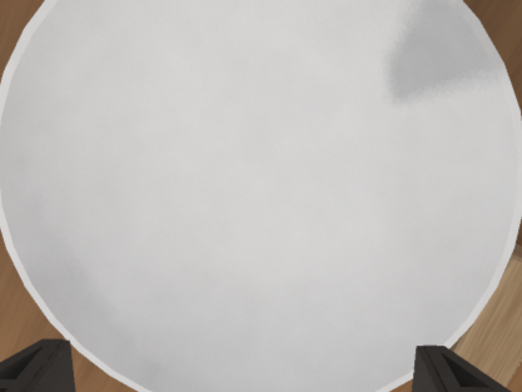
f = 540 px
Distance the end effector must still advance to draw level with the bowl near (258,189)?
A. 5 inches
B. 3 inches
A.
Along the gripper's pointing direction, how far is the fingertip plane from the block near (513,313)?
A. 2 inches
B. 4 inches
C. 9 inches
B.
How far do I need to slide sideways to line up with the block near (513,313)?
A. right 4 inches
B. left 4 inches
A.
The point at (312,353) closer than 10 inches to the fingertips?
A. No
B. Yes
B.
